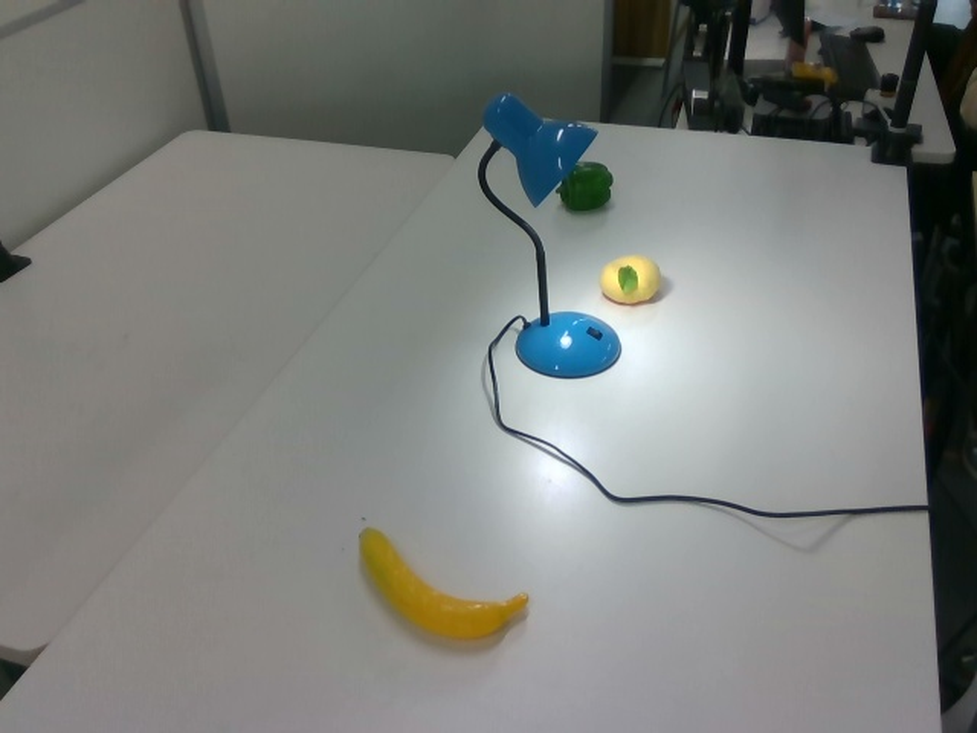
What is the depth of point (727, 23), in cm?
99.6
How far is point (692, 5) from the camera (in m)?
0.957
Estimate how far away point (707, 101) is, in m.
1.037
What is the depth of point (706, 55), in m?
0.956
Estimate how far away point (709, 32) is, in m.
0.961
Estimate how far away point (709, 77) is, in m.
0.987
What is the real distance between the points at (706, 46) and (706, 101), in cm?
6.6
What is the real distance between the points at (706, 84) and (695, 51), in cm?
4.7
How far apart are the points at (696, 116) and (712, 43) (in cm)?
9.4
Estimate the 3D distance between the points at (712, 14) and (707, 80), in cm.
6.6
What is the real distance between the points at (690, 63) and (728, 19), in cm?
7.8
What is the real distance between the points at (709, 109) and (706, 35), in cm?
9.5
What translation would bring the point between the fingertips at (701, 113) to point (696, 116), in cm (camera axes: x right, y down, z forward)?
-0.7, 0.6, -0.8
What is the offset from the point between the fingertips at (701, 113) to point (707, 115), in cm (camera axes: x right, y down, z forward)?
0.4, 0.6, -1.4
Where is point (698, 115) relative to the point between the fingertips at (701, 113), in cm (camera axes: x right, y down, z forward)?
-0.7, 0.6, -1.6
